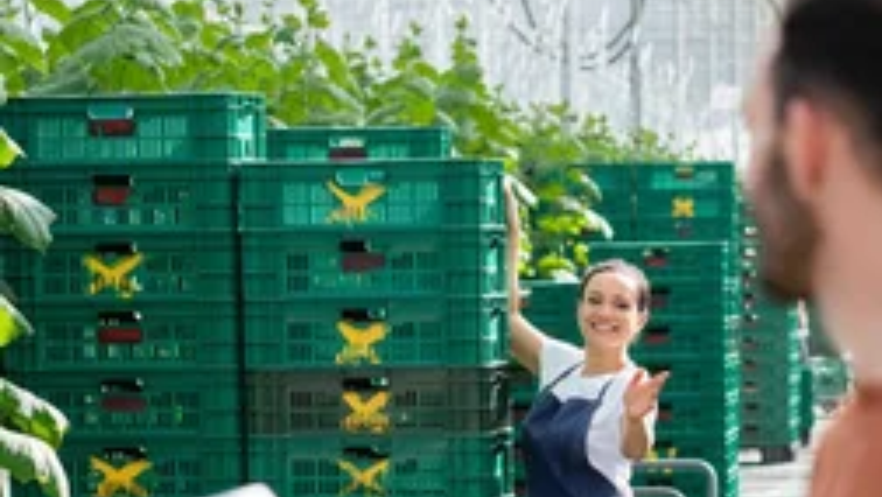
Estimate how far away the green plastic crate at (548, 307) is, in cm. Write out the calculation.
Edges: (560, 280), (560, 341)
Physical size ≈ 21.1 cm
Size in the image = 341 − 280 = 61 px
Focal length ≈ 3380 px
Distance = focal length × physical size ÷ size in the image = 3380 × 21.1 ÷ 61 = 1169.1 cm
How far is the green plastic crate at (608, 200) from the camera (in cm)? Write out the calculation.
Edges: (615, 161), (615, 239)
Physical size ≈ 31.5 cm
Size in the image = 239 − 161 = 78 px
Distance = focal length × physical size ÷ size in the image = 3380 × 31.5 ÷ 78 = 1365.0 cm
